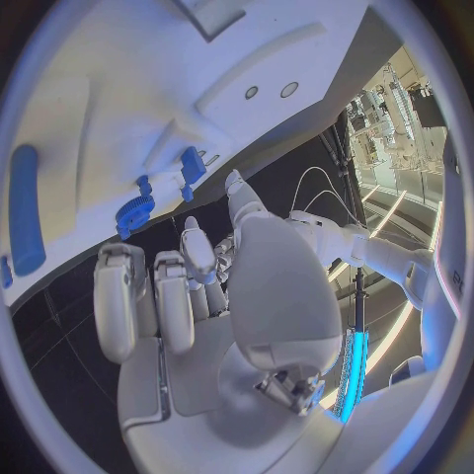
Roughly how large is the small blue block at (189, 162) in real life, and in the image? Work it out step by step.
Physical span ≈ 2.9 cm
Opposite edges: (185, 152), (198, 179)
Span in the image = √((198 - 185)² + (179 - 152)²) = 30 px
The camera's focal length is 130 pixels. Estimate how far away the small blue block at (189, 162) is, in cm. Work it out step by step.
Distance = focal length × physical span / span in the image = 130 × 2.9 / 30 = 12.6 cm
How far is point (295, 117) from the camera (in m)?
0.191
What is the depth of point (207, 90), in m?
0.074
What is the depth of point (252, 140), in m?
0.209
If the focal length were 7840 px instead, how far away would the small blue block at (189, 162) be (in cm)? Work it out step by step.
Distance = focal length × physical span / span in the image = 7840 × 2.9 / 30 = 757.9 cm
